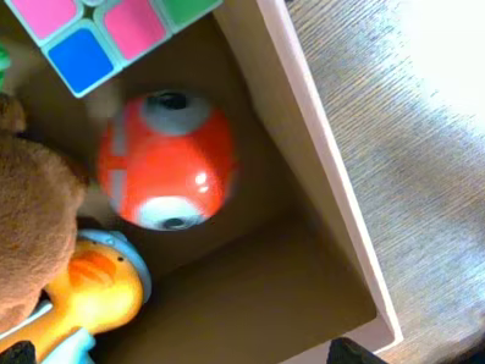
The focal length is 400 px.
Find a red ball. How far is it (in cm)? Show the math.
Pixel: (167, 164)
Edges: (154, 93), (177, 228)
Size in pixels = √((177 - 154)² + (228 - 93)²) = 137 px
Physical size ≈ 5.6 cm
Distance = focal length × physical size / size in pixels = 400 × 5.6 / 137 = 16.4 cm
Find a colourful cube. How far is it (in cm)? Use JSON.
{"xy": [94, 34], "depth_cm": 12.0}
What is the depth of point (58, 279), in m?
0.176
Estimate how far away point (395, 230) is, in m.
0.245
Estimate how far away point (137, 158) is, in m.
0.153
